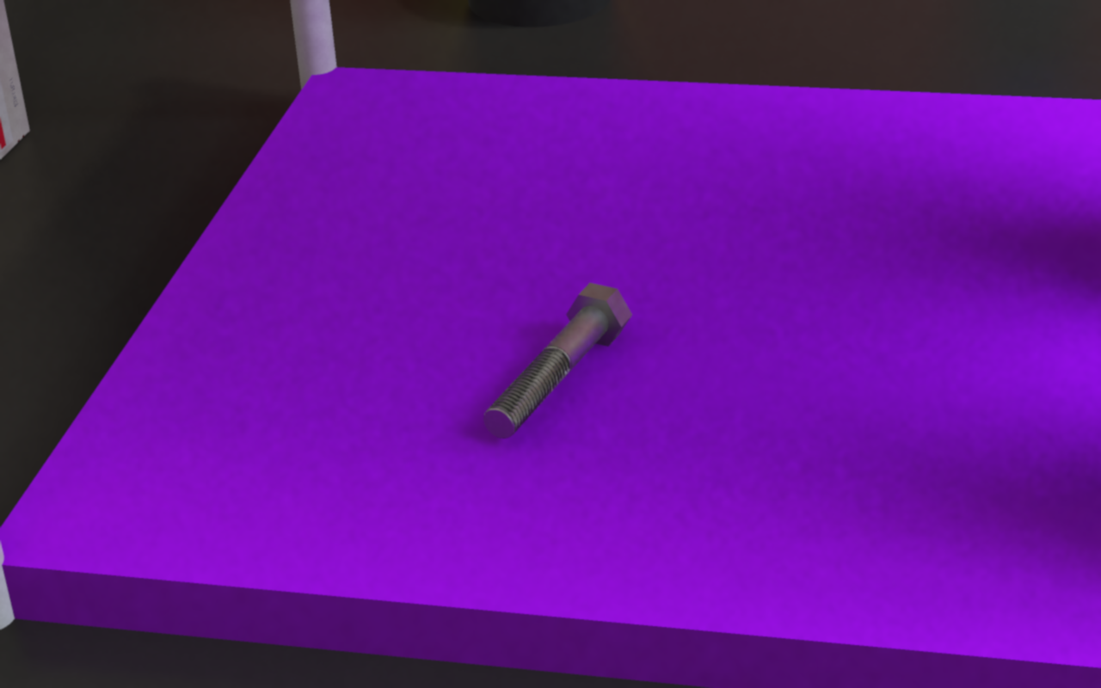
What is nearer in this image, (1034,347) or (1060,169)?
(1034,347)

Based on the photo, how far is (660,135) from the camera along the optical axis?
1.972 feet

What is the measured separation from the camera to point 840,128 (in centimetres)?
59.9

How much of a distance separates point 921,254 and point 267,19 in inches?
10.62

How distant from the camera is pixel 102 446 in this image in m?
0.488

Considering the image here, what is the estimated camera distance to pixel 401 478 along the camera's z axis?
18.55 inches

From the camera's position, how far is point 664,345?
511 mm

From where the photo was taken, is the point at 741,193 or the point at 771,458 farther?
the point at 741,193

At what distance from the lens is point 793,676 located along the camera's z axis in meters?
0.425

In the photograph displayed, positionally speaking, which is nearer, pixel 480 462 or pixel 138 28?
pixel 480 462

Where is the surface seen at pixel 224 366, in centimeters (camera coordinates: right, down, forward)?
(-7.6, 0.5, 51.3)

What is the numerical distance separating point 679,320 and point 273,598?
0.129m

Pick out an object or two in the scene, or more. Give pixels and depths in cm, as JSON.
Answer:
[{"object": "bolt", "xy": [562, 354], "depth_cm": 49.2}]

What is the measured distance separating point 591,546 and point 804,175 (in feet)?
0.544

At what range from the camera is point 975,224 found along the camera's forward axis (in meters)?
0.550

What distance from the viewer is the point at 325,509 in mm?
463

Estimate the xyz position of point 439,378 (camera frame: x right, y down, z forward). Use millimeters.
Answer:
(-25, 8, 504)

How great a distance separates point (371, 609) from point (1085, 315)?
0.186 m
